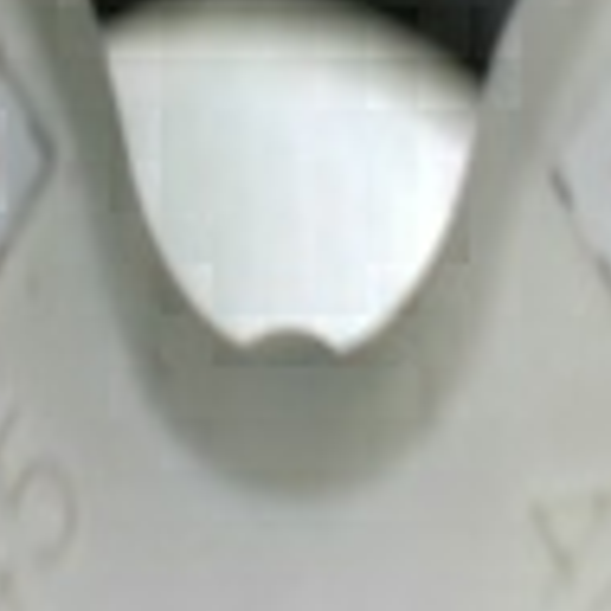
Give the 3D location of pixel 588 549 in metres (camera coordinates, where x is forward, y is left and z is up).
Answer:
(0.069, -0.018, -0.009)

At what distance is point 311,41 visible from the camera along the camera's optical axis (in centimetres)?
19.6

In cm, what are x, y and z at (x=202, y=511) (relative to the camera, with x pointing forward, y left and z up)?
(6.9, 0.7, -0.8)

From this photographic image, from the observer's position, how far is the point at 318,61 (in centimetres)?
19.6

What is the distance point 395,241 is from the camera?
20.7 cm

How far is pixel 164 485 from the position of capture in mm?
68

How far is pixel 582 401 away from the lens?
0.218ft

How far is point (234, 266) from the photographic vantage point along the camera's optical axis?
214mm

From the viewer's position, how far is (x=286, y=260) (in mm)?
212

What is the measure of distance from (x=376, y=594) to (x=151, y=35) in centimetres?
13.1

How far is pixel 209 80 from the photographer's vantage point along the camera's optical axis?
0.661 feet

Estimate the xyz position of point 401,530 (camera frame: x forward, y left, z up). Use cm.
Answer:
(6.9, -0.6, -0.8)

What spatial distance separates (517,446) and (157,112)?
14.8 cm

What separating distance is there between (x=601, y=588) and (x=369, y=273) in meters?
0.141

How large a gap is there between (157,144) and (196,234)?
0.044ft

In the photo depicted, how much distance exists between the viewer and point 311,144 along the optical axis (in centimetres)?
20.5
